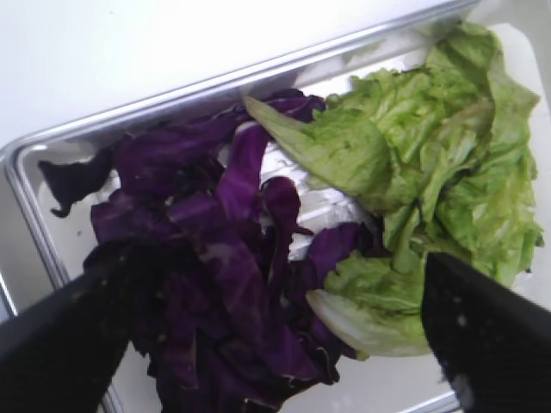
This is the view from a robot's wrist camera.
Depth reading at the dark purple cabbage at (215, 283)?
1) 23.3 centimetres 2) 15.3 centimetres
2) 15.3 centimetres
From the camera, how far is the surface at (238, 181)?
1) 16.4 centimetres 2) 26.6 centimetres
1) 16.4 centimetres
What is the distance between the camera and the surface at (128, 354)?
1) 9.5 centimetres 2) 4.9 centimetres 3) 2.6 centimetres 4) 18.2 centimetres
4) 18.2 centimetres
i need the depth for the surface at (278, 219)
1) 11.3 centimetres 2) 17.3 centimetres
2) 17.3 centimetres
how far is it the dark purple cabbage at (215, 283) to the frilly lettuce at (431, 180)
1) 9.1 centimetres 2) 4.6 centimetres
1) 9.1 centimetres
checking depth order, the surface at (454, 166) or the surface at (67, 338) nearer the camera?
1) the surface at (454, 166) 2) the surface at (67, 338)
2) the surface at (67, 338)
From where this photo was taken, how far away is the frilly lettuce at (431, 180)?
1) 8.7 centimetres 2) 16.3 centimetres
2) 16.3 centimetres
